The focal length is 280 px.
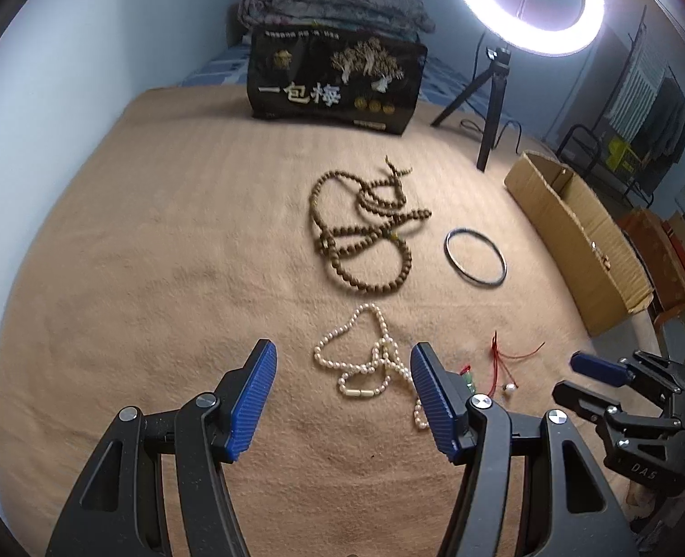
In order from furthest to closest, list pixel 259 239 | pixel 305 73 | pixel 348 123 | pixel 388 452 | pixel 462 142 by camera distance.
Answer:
pixel 462 142 > pixel 348 123 > pixel 305 73 > pixel 259 239 > pixel 388 452

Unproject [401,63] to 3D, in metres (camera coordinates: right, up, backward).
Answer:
(0.078, 0.281, -0.279)

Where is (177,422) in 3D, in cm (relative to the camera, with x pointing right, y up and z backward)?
(-4.7, -4.1, -6.1)

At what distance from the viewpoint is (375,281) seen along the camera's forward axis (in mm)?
212

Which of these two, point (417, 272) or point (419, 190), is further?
point (419, 190)

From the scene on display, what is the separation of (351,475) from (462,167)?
38.0 cm

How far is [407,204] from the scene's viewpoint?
27.2 cm

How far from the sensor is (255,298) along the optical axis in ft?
0.615

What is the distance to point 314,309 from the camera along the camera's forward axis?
19.2cm

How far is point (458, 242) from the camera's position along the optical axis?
253 millimetres

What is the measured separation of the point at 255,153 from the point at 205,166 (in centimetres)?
5.9

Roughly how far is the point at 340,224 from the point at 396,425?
6.53 inches

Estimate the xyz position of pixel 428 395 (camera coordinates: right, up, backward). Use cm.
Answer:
(3.0, -4.1, -8.8)

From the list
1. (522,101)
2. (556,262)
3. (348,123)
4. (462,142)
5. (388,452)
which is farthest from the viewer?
(522,101)

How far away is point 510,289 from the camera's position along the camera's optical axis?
232 millimetres

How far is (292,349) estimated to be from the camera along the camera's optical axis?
0.569 ft

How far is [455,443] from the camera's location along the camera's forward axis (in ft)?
0.204

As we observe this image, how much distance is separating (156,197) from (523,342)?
369 millimetres

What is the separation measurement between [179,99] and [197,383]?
1.529ft

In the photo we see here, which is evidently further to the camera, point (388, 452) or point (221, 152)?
point (221, 152)

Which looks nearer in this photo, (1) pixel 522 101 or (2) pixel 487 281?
(2) pixel 487 281

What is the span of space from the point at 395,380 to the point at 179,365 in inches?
5.60

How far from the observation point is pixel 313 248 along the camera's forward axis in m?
0.220
